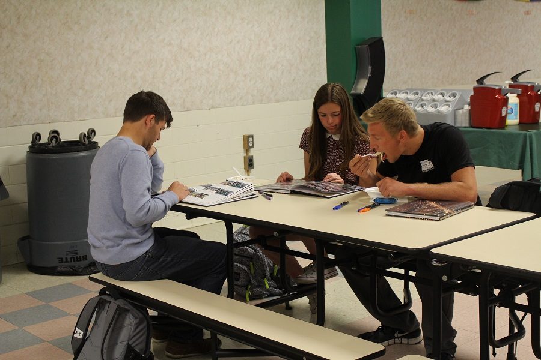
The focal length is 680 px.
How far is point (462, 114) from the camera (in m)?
5.664
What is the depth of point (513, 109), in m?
5.527
